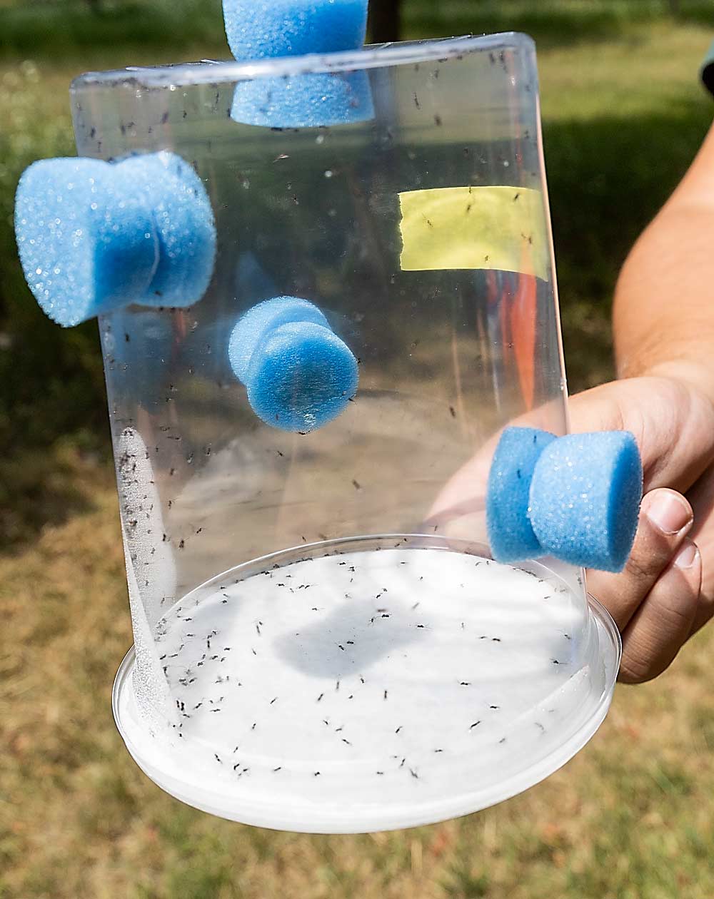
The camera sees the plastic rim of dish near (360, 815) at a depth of 34.9 cm.
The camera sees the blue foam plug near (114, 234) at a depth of 34.0 cm.
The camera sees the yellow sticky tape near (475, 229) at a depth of 40.1 cm.
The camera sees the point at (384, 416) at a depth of 47.6 cm.
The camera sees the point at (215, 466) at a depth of 45.8 cm.
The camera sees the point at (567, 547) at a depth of 35.8 cm.
